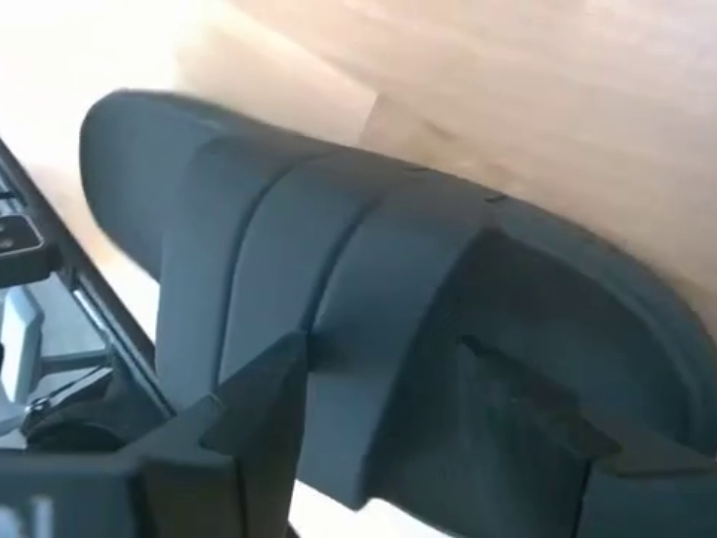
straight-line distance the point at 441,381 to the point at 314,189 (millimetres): 56
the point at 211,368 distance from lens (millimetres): 142
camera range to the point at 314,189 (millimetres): 119
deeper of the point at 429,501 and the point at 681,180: point at 429,501
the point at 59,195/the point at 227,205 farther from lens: point at 59,195
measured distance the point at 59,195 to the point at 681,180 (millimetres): 354
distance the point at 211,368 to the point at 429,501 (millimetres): 71
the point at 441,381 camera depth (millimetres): 116
